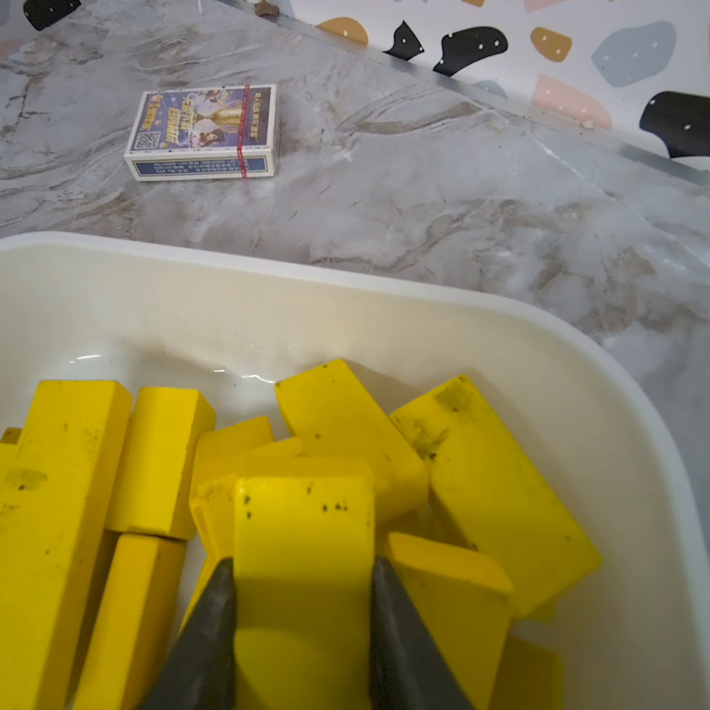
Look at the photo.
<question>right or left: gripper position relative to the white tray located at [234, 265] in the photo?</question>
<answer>right</answer>
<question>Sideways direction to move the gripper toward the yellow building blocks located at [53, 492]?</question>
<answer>left</answer>
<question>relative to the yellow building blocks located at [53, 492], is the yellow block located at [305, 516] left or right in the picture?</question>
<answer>right</answer>
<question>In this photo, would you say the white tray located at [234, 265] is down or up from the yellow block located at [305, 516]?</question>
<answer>up</answer>
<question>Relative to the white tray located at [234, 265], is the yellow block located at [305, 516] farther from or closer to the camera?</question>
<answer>closer</answer>
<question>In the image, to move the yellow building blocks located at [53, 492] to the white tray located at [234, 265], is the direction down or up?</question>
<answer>up</answer>
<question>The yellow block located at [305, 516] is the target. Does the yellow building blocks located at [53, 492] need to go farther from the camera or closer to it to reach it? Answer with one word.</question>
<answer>closer</answer>
